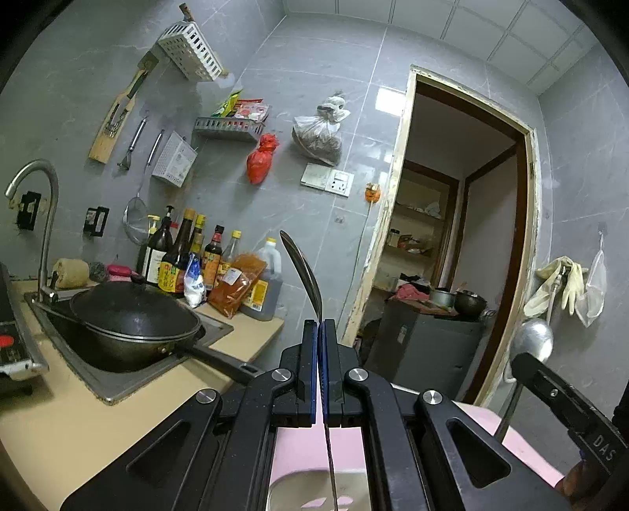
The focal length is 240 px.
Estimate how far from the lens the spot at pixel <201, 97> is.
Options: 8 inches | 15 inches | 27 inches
27 inches
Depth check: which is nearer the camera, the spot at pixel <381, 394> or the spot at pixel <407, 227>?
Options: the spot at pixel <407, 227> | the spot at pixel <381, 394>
the spot at pixel <381, 394>
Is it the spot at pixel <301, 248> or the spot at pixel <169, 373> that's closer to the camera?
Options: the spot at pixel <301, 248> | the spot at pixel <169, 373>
the spot at pixel <169, 373>
